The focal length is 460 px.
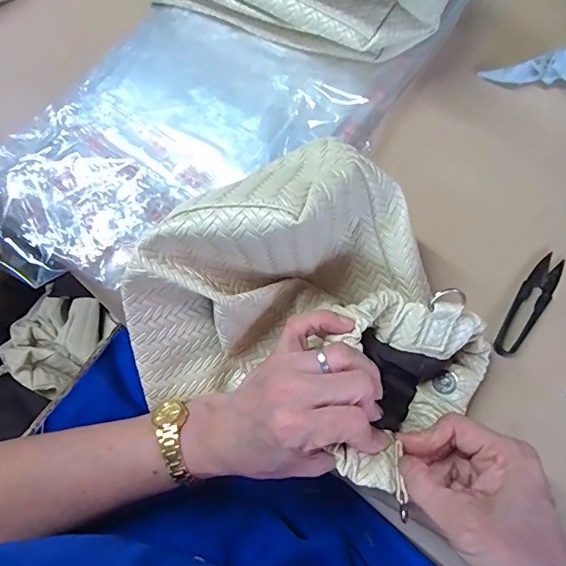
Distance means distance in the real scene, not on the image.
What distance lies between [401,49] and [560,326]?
11.48 inches

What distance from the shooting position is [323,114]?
423mm

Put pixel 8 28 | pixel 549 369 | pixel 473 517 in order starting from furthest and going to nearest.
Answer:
pixel 8 28, pixel 549 369, pixel 473 517

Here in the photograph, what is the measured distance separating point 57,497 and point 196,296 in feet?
0.54

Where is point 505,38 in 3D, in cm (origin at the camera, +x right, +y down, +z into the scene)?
(23.0, -25.2, 47.1)

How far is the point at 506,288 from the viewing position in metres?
0.38

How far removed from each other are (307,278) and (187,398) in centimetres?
12.9

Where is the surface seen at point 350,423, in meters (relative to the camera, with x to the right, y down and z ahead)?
(0.040, 0.083, 0.268)

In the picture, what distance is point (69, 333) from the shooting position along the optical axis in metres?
0.84

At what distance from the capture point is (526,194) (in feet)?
1.34

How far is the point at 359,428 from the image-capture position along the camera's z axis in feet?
0.88

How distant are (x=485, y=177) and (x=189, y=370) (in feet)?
1.02

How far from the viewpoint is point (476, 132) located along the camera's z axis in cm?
43.0

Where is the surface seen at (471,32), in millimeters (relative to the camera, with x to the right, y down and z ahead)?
(193, -256, 466)

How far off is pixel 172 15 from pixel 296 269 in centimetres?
33.5

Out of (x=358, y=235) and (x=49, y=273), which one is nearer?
(x=358, y=235)

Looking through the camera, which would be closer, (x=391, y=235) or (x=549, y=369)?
(x=391, y=235)

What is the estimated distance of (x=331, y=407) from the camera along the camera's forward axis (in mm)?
275

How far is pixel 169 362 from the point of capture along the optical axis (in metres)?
0.34

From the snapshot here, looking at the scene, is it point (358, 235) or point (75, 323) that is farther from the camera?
point (75, 323)

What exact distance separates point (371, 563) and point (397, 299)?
0.787ft

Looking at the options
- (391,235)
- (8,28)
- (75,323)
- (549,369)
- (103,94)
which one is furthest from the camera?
(75,323)

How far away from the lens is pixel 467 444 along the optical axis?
0.29 metres
